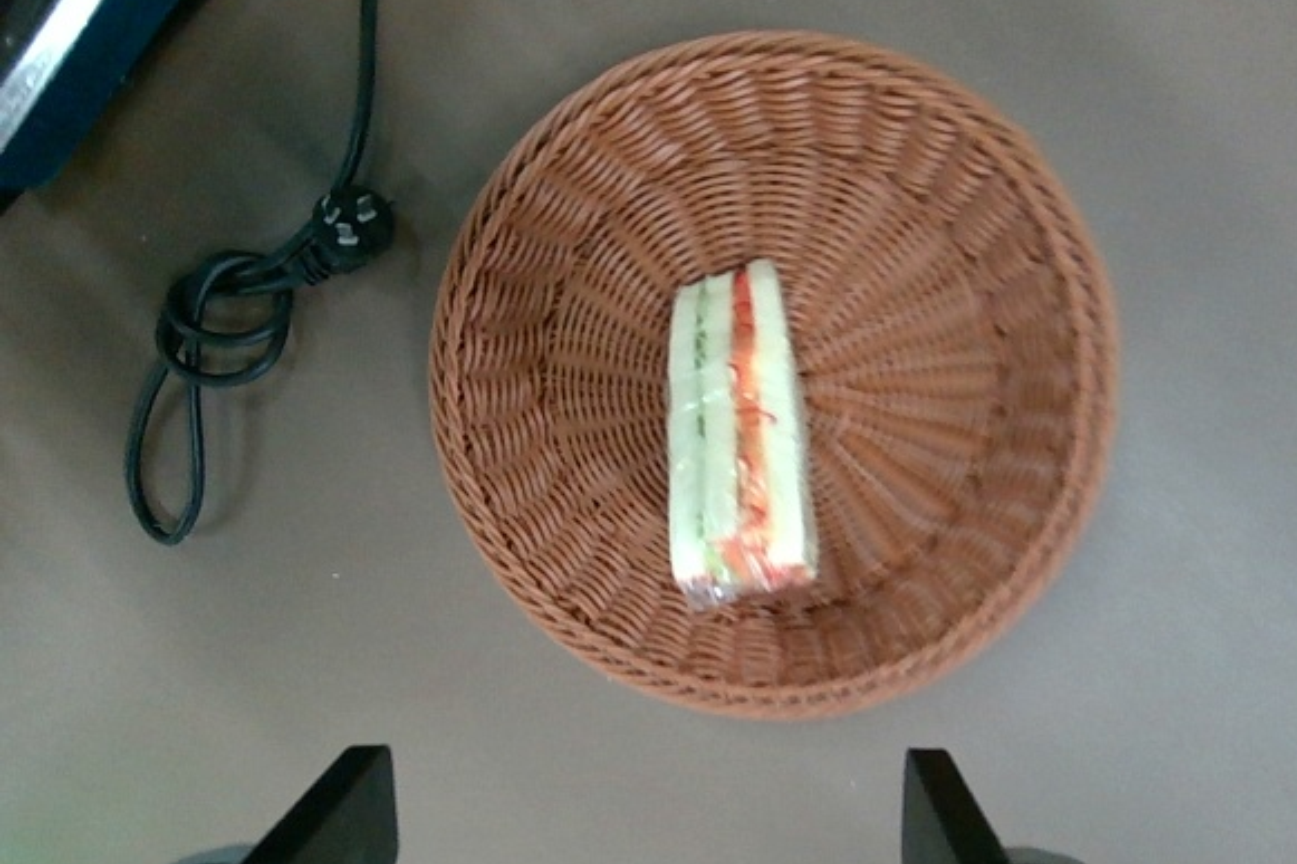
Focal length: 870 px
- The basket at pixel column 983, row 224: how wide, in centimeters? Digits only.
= 29.3
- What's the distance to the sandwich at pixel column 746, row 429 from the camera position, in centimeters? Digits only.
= 33.5
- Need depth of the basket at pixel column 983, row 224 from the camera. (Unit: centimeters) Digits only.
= 37.1
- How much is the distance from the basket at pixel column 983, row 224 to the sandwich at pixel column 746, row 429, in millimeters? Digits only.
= 142
